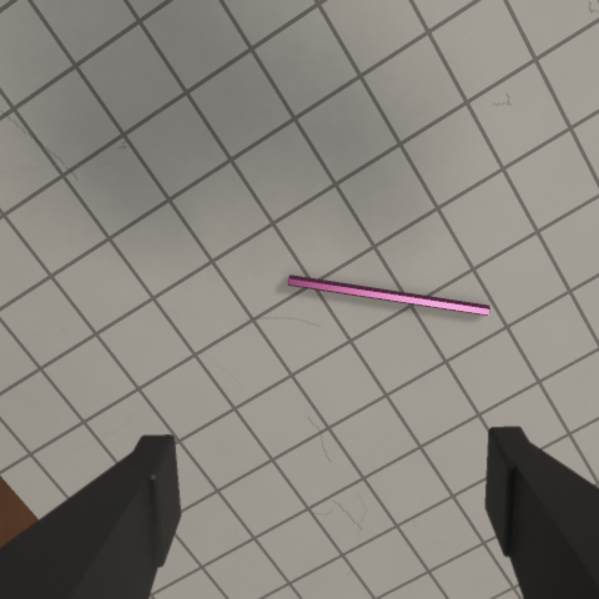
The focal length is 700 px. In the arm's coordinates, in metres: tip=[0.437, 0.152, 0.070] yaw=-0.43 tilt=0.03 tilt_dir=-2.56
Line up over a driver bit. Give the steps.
Driver bit: at (388, 295)
Where the gripper would land: (335, 316)
Offset right in the image: about 0.018 m
Offset up in the image: about 0.009 m
Image right, in the arm's axes = (cos(yaw), sin(yaw)) = (cos(-0.43), sin(-0.43)) = (0.909, -0.417)
Image up, in the arm's axes = (-sin(yaw), cos(yaw)) = (0.417, 0.909)
Move = offset right * image right + offset up * image up = 0.018 * (0.909, -0.417) + 0.009 * (0.417, 0.909) = (0.020, 0.001) m
Target = tip + move = (0.437, 0.152) + (0.020, 0.001) = (0.457, 0.153) m
Distance to move = sqrt(0.020^2 + 0.001^2) = 0.02002 m
Already lined up (within 0.02 m)? 0.02002 >= 0.02, so no
